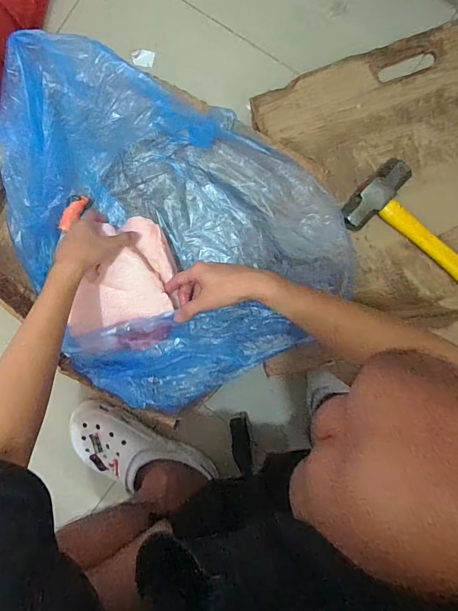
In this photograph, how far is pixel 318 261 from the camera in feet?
2.034

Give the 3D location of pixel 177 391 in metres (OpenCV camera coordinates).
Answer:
(-0.082, 0.118, 0.573)

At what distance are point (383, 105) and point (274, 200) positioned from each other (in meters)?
0.264

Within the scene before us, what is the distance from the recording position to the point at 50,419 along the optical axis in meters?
0.729

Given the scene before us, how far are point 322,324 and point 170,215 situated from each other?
34.1 centimetres

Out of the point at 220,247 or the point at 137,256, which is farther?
the point at 220,247

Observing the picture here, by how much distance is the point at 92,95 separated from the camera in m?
0.492

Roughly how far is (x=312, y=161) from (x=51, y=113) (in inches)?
17.11

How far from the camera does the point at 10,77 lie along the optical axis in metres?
0.458

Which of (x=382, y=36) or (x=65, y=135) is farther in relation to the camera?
(x=382, y=36)

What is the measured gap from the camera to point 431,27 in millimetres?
640

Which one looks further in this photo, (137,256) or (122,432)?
(122,432)

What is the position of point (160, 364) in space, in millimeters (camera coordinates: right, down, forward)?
(-111, 84, 589)

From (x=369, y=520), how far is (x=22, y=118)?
62.1 cm

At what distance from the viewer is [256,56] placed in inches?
25.35

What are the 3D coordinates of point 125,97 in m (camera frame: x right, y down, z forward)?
(-0.160, -0.319, 0.512)

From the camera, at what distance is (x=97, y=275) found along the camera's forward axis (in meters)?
0.598

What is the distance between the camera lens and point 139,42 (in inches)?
24.78

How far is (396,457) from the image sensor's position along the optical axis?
0.264 metres

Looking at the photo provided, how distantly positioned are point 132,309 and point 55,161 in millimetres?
265

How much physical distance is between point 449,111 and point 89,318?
726mm
